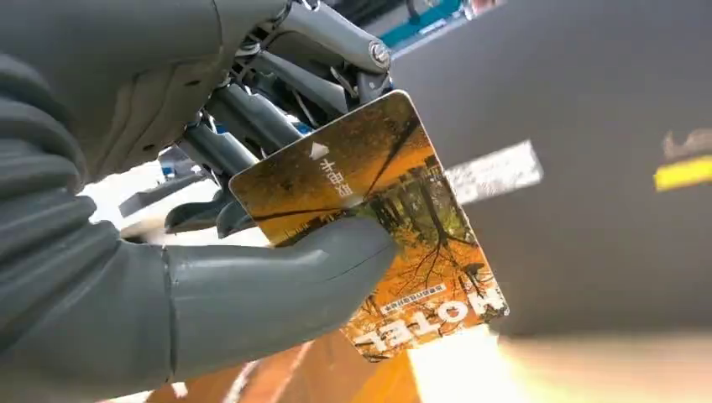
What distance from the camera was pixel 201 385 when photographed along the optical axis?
9.34 inches

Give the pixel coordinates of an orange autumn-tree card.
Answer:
(378, 180)
